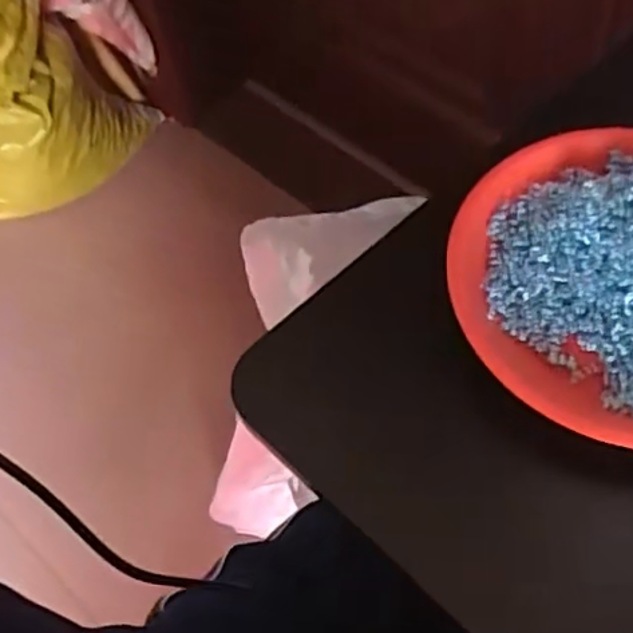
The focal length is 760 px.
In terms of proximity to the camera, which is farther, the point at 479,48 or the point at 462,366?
the point at 479,48

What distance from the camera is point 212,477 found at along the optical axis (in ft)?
4.73

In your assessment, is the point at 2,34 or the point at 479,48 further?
the point at 479,48

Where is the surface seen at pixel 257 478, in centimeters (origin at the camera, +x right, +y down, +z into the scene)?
(-7.1, 21.0, 100.3)

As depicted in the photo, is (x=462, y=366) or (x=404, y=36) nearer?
(x=462, y=366)

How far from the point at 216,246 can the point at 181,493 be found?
471mm

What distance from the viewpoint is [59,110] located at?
129.3 cm

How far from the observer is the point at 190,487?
4.673 feet

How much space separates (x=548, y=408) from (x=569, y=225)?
106 millimetres

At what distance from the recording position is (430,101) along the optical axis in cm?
145.7

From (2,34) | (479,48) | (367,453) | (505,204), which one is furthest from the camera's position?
(479,48)

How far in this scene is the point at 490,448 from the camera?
356 millimetres

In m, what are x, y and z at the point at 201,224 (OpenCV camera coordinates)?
(-0.217, -0.180, 1.545)

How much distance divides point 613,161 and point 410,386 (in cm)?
18.3

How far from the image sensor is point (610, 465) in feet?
1.17

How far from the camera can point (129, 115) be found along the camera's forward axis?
154.6 cm

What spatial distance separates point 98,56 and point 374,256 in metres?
1.22

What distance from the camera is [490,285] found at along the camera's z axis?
15.34 inches

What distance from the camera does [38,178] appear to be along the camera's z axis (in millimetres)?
1344

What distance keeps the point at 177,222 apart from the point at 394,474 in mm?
1251

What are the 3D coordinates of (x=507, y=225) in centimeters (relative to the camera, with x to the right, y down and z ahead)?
(10.6, -5.0, 40.7)

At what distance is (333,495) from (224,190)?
49.30 inches

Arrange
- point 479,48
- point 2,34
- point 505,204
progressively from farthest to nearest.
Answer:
point 479,48
point 2,34
point 505,204
